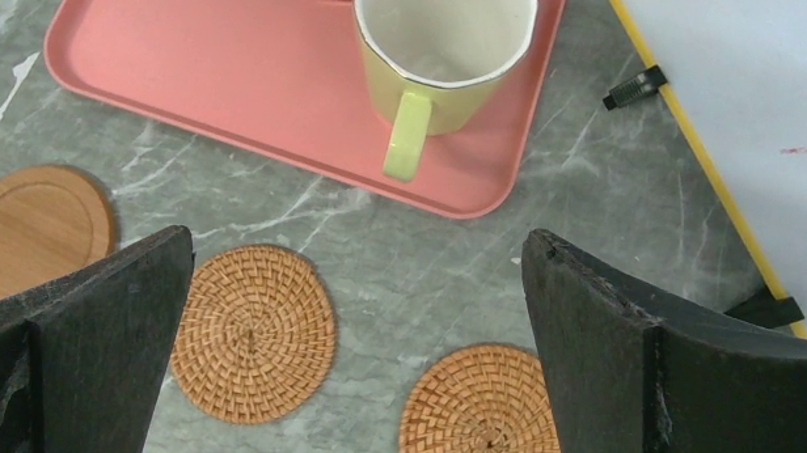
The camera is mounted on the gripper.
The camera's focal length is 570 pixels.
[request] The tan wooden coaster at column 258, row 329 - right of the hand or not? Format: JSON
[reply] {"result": false}
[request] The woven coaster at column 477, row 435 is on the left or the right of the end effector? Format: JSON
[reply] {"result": "right"}
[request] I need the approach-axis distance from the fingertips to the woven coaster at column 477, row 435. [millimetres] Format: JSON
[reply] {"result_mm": 10}
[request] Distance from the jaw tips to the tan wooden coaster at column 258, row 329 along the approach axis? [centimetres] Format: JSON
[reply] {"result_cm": 5.9}
